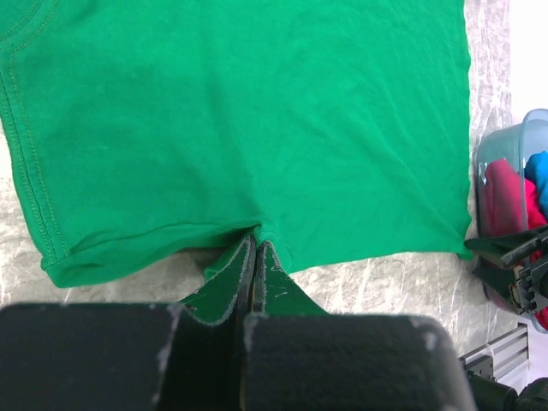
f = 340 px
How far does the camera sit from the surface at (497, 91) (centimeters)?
63.9 cm
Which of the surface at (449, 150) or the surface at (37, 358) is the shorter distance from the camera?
the surface at (37, 358)
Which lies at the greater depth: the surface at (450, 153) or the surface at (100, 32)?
the surface at (450, 153)
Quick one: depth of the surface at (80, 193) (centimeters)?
21.8 cm
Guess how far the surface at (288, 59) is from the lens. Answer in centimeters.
32.5 cm
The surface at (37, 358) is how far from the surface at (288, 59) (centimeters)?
33.7 cm
